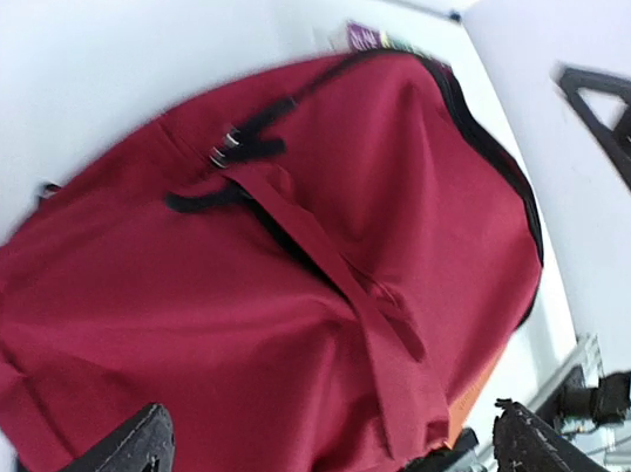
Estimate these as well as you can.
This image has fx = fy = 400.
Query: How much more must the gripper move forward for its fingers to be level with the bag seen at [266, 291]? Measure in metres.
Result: About 0.086 metres
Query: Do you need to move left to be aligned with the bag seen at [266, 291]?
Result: Yes
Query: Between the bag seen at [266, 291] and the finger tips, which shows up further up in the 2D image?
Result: The bag seen at [266, 291]
